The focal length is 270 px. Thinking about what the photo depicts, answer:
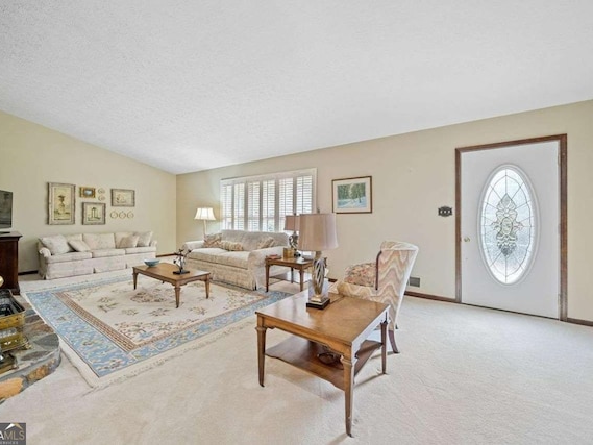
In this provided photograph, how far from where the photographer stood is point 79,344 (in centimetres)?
248

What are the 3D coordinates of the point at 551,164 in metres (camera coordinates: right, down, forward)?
(2.99, -0.69, 3.15)

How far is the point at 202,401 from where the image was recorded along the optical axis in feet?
5.74

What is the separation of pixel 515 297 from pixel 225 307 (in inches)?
145

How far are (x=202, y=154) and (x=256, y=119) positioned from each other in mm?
2355

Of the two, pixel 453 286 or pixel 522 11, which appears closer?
pixel 522 11

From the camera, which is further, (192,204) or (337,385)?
(192,204)

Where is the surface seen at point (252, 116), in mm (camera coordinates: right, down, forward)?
(-679, -1637, 4071)

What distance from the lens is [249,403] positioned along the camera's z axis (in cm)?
174

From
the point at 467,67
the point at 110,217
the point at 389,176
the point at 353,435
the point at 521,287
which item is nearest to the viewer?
the point at 353,435

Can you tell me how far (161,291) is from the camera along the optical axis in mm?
4133

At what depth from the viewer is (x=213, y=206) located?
701 centimetres

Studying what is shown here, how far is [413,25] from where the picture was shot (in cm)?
218

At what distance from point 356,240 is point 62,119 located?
20.2 ft

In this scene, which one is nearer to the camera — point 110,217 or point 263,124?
point 263,124

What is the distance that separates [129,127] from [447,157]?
559 cm

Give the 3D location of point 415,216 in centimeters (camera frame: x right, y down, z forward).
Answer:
(179, -10, 404)

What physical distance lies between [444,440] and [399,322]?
1.65m

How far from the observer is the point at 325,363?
1.85m

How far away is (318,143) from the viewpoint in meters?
4.80

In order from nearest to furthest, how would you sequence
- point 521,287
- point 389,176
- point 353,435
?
point 353,435 → point 521,287 → point 389,176

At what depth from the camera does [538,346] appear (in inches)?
99.6

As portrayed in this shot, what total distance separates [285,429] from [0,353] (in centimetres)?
220
